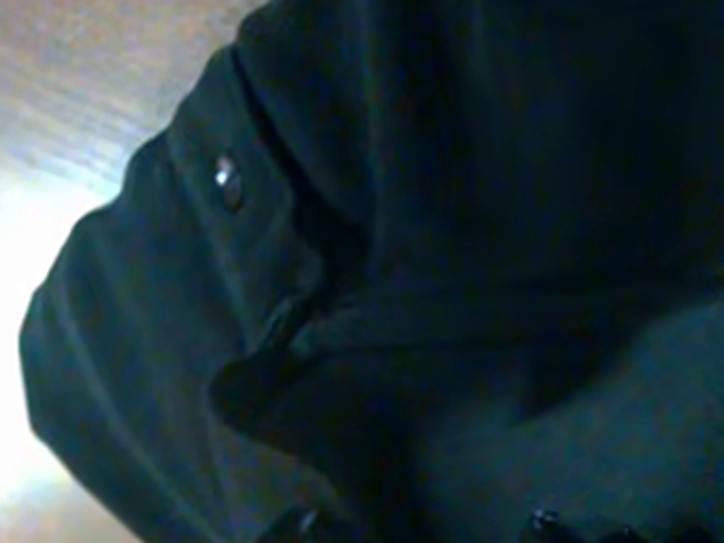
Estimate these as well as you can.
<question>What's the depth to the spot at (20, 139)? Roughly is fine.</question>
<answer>Approx. 0.27 m.</answer>
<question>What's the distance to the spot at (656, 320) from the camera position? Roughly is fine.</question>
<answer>Approx. 0.11 m.</answer>
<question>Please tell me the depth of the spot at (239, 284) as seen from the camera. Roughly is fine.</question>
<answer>Approx. 0.15 m.</answer>
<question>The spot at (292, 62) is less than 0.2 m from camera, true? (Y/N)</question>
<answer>Y.</answer>
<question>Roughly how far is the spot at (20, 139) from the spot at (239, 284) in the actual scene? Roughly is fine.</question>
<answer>Approx. 0.16 m.</answer>
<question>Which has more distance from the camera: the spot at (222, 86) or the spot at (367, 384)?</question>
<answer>The spot at (222, 86).</answer>
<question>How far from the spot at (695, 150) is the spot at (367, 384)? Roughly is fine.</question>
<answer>Approx. 0.07 m.</answer>
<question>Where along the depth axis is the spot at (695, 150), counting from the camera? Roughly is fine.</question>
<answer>Approx. 0.11 m.</answer>
